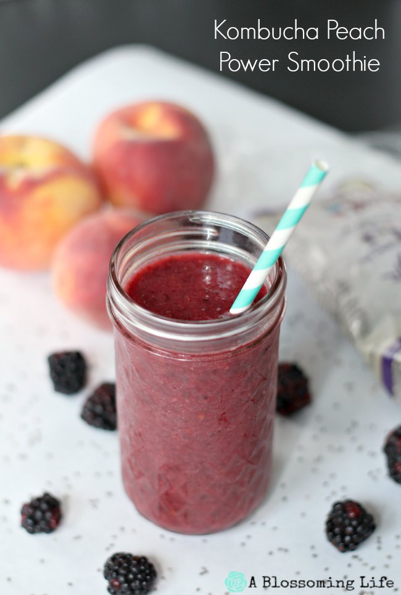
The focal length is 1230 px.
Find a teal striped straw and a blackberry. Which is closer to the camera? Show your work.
Teal striped straw: pixel (280, 236), depth: about 46.0 cm
Blackberry: pixel (348, 525), depth: about 53.7 cm
Depths: 46.0 < 53.7
Closer to the camera: teal striped straw
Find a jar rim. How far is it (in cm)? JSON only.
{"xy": [193, 326], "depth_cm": 46.4}
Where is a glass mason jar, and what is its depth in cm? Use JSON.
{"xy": [194, 381], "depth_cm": 48.2}
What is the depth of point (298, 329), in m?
0.647
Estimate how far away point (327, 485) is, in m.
0.569
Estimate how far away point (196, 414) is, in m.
0.493
